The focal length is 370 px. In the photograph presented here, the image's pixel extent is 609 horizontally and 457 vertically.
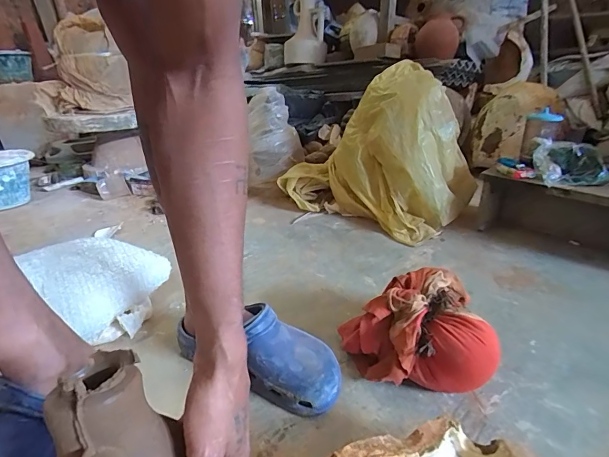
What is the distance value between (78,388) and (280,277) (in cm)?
62.9

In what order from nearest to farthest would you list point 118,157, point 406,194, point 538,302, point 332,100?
1. point 538,302
2. point 406,194
3. point 118,157
4. point 332,100

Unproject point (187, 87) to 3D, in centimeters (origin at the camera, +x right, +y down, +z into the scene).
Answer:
(-9.5, -11.4, 30.4)

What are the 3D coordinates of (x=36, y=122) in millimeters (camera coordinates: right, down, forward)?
(-1257, -497, 1754)

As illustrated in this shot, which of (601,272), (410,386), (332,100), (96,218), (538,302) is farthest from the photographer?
(332,100)

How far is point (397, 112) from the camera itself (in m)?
0.982

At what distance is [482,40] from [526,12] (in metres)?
0.573

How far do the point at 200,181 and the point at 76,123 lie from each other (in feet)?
4.225

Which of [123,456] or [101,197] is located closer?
[123,456]

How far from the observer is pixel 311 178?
119.7 centimetres

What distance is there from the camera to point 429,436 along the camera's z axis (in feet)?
1.266

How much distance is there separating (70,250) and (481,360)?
0.711 m

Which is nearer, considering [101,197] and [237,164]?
[237,164]

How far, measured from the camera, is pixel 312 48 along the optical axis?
2244 millimetres

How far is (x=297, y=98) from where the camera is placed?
78.35 inches

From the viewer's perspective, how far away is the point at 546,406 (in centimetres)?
50.1

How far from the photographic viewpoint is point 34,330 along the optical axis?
0.420 meters

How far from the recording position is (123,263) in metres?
0.702

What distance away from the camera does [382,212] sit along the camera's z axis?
40.25 inches

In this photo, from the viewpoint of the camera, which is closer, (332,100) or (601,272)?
(601,272)

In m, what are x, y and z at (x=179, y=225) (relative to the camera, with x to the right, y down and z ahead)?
(-0.108, -0.003, 0.326)

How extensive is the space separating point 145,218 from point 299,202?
0.489 metres

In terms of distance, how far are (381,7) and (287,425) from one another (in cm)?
199.8
